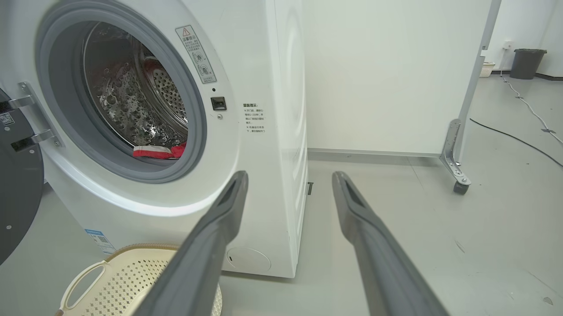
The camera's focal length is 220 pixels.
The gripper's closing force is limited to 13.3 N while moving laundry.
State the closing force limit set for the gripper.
13.3 N
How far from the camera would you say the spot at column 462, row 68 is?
67.2 centimetres
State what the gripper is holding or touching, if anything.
The gripper is not holding anything.
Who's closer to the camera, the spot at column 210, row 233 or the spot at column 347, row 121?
the spot at column 210, row 233
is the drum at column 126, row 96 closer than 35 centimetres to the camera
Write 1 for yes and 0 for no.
0
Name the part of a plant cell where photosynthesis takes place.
Photosynthesis takes place in the chloroplasts.
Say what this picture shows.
The picture shows a gripper in front of an open washing machine, with a laundry basket on the floor beside it.
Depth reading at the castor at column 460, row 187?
73.7 centimetres
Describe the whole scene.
A white front-loading washing machine stands on the left with its door open and something red and white inside the drum. A cream perforated basket sits on the grey floor in front of it, and two grey gripper fingers reach in from the bottom. To the right are a white panel on a wheeled stand, some cables on the floor and a dark bin in the background.
